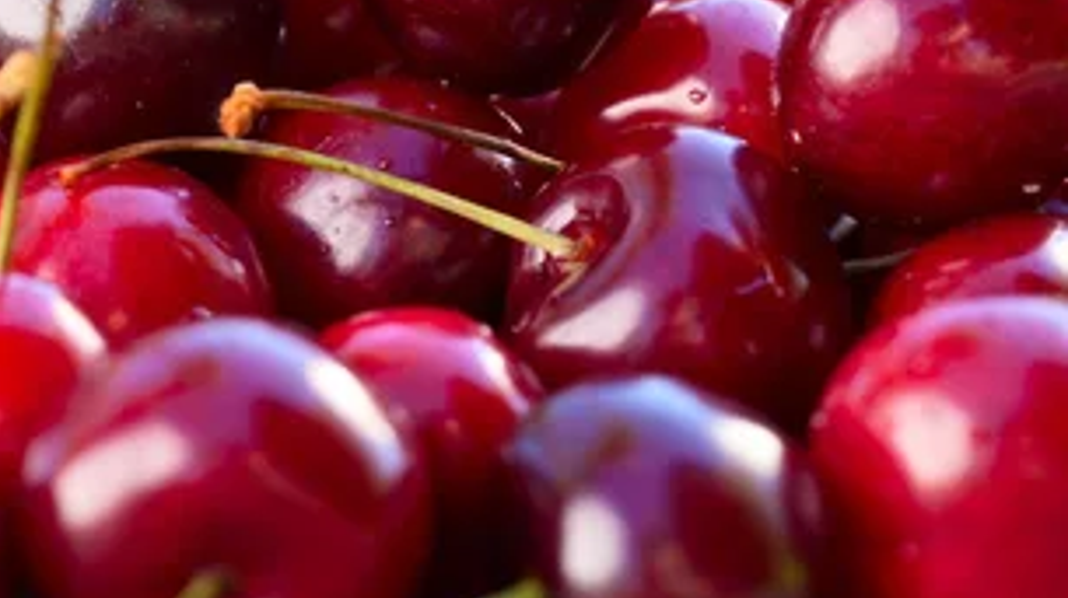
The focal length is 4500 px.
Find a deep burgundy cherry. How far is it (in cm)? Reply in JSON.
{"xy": [229, 508], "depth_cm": 24.9}
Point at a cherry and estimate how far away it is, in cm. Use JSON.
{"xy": [670, 554], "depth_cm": 24.9}
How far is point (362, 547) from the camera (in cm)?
25.1
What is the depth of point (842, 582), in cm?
26.4
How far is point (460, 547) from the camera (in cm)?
26.8
